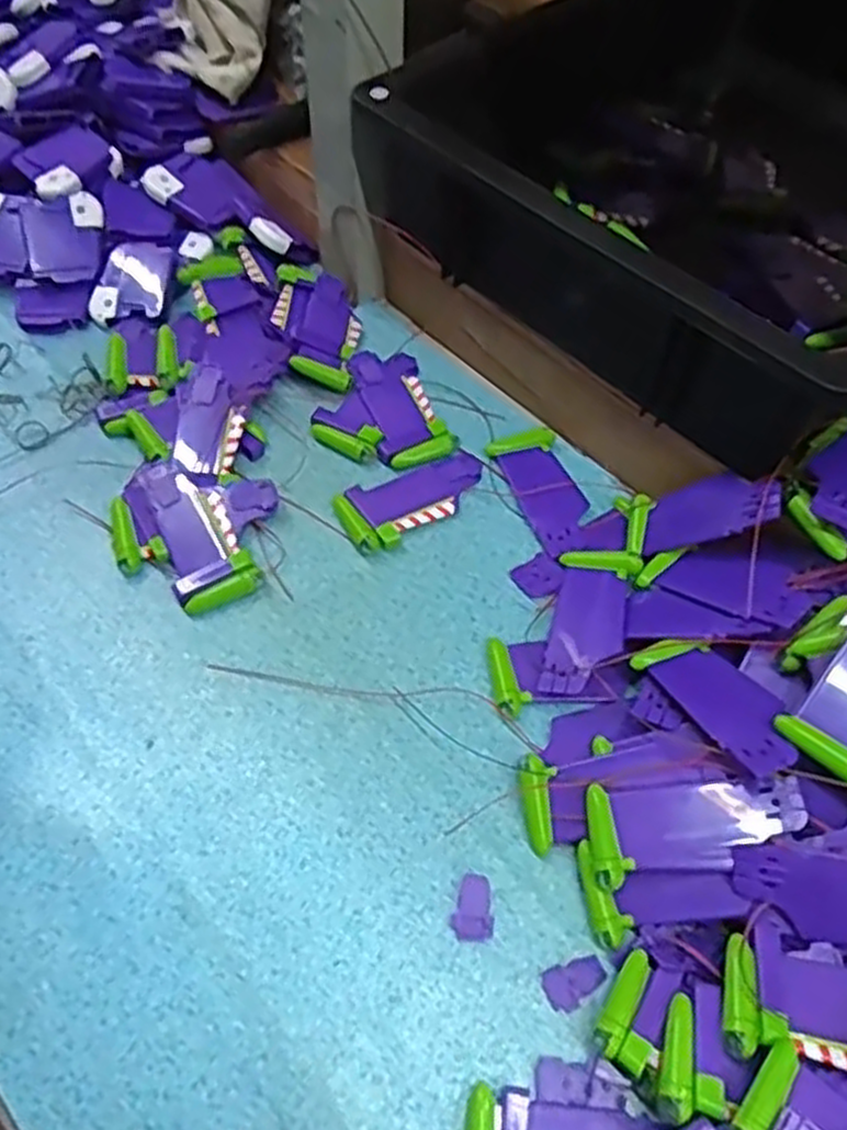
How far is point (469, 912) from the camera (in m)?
0.367
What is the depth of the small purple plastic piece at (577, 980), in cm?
35.6
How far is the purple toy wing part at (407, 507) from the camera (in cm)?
48.9
